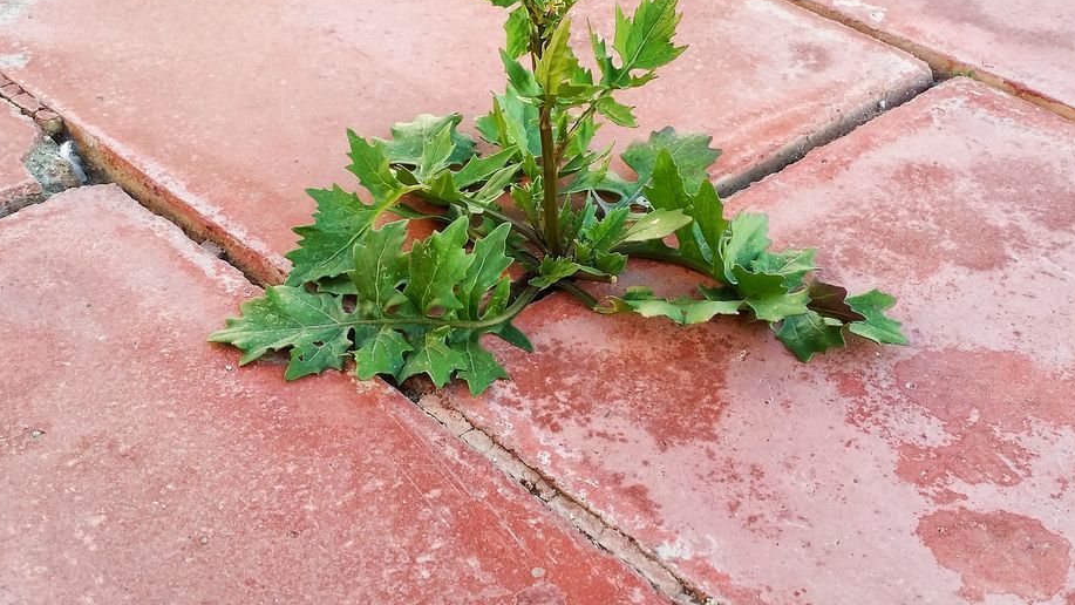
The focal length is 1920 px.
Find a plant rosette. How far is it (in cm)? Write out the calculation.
Pixel: (535, 205)
Endpoints: (210, 338), (714, 157)
Apparent span = sqrt((714 - 210)^2 + (338 - 157)^2) = 536 px
Physical span: about 17.4 cm
Depth = focal length * physical span / apparent span = 1920 * 17.4 / 536 = 62.3 cm
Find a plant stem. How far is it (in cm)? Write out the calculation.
Pixel: (550, 181)
Endpoints: (545, 96), (553, 256)
Apparent span = sqrt((553 - 545)^2 + (256 - 96)^2) = 160 px
Physical span: about 5.3 cm
Depth = focal length * physical span / apparent span = 1920 * 5.3 / 160 = 63.6 cm
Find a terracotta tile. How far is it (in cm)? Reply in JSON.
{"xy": [371, 51], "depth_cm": 77.8}
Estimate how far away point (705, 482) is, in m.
0.58
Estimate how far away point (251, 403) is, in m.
0.60
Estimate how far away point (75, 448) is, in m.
0.58
